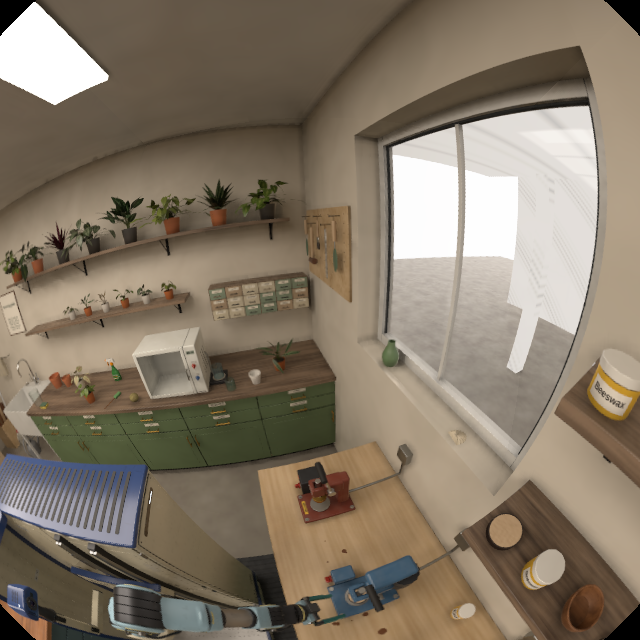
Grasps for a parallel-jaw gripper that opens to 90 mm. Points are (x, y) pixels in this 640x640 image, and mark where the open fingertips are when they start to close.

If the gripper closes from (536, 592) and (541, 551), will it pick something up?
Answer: Yes

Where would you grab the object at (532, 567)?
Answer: [[535, 552], [546, 590]]

